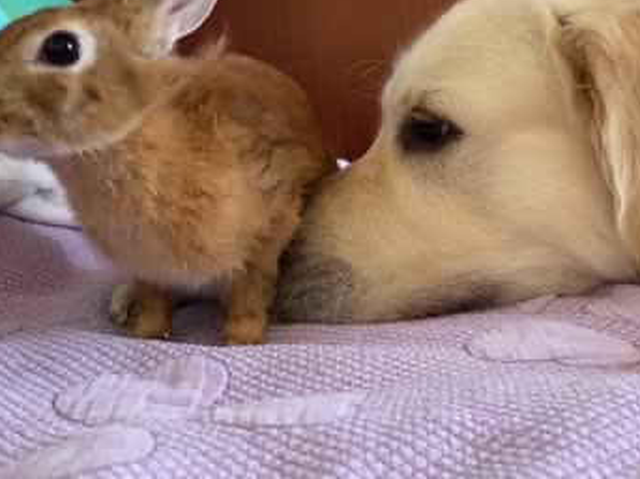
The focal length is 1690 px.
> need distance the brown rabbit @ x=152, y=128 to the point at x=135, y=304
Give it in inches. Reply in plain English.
Around 3.5 in, point to point.
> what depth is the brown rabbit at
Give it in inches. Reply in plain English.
28.8 in from the camera.
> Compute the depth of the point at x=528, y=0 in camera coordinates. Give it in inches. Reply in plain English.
That's 32.2 in.
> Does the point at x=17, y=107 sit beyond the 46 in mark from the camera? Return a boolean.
false
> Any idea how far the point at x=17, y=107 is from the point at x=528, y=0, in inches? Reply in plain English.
roughly 10.1 in
